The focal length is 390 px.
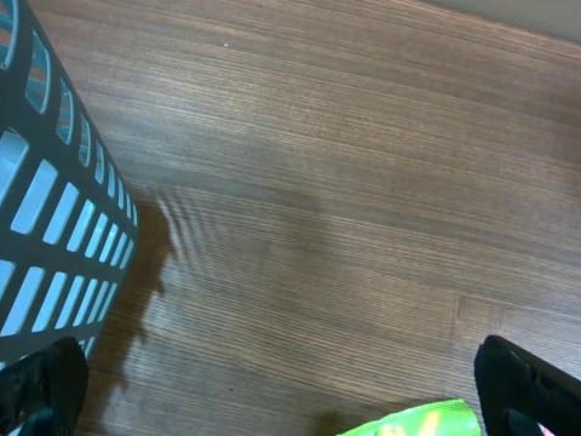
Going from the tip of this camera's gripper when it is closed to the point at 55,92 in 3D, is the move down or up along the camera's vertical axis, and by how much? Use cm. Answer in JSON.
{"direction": "up", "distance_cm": 7.9}

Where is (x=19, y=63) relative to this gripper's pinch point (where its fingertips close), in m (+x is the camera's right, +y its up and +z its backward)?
(-0.075, 0.079, -0.016)

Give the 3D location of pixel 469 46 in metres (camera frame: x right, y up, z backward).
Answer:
(0.179, 0.172, -0.396)

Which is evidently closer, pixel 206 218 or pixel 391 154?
pixel 206 218

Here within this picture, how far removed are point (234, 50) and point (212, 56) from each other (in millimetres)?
22

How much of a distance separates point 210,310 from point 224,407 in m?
0.073

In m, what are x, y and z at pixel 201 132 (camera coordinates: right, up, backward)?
(-0.080, 0.076, -0.351)

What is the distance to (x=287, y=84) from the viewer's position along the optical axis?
370 mm

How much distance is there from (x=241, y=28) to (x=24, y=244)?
31.3cm

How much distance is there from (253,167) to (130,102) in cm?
12.9

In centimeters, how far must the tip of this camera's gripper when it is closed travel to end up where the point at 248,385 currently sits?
22.8

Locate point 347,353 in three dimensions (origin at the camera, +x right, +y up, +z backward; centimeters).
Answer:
(4.5, -10.7, -31.2)

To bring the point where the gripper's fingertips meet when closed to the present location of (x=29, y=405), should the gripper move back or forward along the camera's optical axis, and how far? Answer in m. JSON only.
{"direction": "back", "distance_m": 0.021}

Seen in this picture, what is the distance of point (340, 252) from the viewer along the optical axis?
0.333 metres

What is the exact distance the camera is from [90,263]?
0.220m

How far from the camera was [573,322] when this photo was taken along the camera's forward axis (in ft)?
1.088

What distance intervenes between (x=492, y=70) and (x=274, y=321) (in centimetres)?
32.1

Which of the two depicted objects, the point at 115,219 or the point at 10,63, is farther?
the point at 115,219

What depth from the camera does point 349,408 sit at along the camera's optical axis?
11.87 inches

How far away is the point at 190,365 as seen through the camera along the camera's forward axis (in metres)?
0.301

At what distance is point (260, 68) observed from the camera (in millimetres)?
372

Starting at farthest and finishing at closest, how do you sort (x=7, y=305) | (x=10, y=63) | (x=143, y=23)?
(x=143, y=23) > (x=7, y=305) > (x=10, y=63)

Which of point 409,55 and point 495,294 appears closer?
point 495,294

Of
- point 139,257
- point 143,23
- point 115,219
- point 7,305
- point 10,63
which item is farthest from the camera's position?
point 143,23

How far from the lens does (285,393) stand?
30.1 centimetres

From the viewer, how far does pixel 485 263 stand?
0.339 m

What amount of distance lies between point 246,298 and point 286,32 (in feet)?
0.846
